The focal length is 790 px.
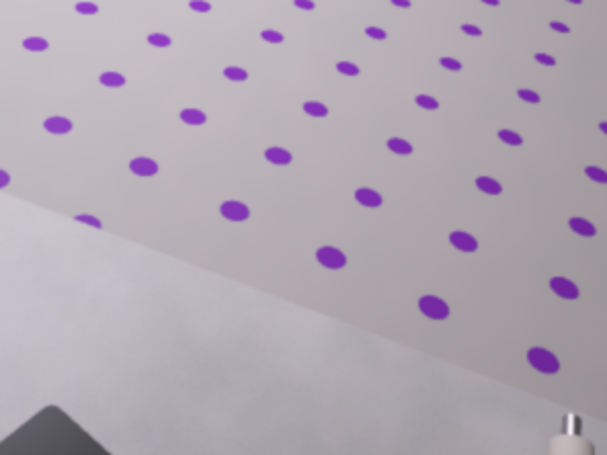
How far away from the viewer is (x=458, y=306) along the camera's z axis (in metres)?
0.277

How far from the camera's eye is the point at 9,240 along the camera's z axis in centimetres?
24.7

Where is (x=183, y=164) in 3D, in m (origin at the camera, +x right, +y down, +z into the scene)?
(-0.045, -0.024, 0.295)

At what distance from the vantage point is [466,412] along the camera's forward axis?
24.5 cm

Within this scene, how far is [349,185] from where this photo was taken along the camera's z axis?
309mm

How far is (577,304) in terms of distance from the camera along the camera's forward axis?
0.293 metres

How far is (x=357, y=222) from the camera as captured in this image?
0.295 m

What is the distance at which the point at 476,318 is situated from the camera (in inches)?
10.84

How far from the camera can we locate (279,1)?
0.397 metres

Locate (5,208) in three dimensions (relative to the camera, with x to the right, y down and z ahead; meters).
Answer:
(-0.101, -0.007, 0.257)

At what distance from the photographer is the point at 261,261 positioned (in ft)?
0.884
